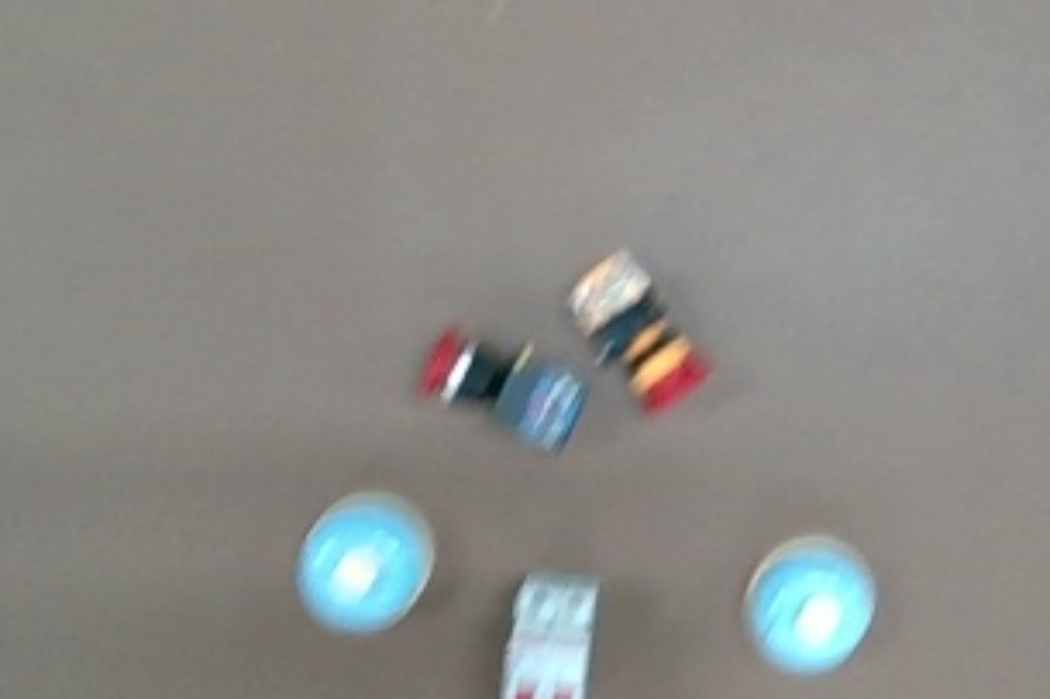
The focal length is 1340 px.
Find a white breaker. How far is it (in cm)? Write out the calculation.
Position in the image: (549, 666)
Endpoints: (502, 660), (591, 671)
Size in pixels = √((591 - 502)² + (671 - 660)²) = 90 px
Actual size ≈ 4.2 cm
Depth = focal length · actual size / size in pixels = 1340 · 4.2 / 90 = 62.5 cm
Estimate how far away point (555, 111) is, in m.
0.686
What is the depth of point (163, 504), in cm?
68.3
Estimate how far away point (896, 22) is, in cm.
69.1
